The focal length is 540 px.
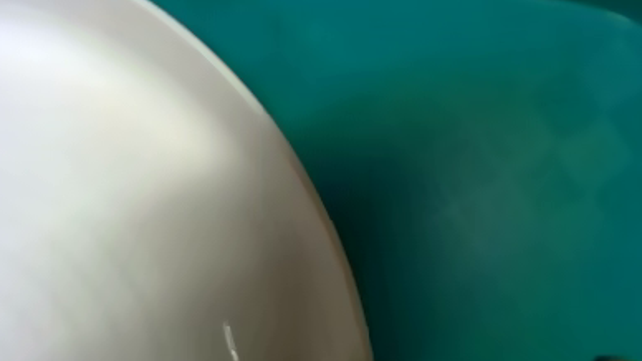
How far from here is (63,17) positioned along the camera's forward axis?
10.5 centimetres

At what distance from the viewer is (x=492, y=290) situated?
10.8 cm

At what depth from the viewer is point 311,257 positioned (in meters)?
0.10

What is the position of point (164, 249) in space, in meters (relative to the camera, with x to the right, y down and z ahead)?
(-0.030, 0.014, 0.108)

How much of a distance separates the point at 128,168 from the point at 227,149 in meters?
0.02

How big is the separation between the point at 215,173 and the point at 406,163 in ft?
0.13

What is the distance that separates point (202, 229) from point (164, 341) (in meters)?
0.02

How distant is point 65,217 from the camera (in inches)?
4.32

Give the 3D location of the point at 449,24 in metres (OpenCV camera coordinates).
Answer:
(0.028, -0.034, 0.117)

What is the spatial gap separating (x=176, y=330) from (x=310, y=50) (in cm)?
6.5

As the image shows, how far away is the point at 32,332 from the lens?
109 millimetres

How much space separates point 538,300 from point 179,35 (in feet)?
0.29

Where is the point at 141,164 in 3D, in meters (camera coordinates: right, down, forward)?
(-0.035, -0.003, 0.108)

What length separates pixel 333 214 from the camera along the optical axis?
0.11 m

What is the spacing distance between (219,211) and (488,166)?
0.06 metres

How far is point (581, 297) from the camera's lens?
0.349 ft

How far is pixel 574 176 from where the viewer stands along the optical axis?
11.0cm

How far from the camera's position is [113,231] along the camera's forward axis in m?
0.11
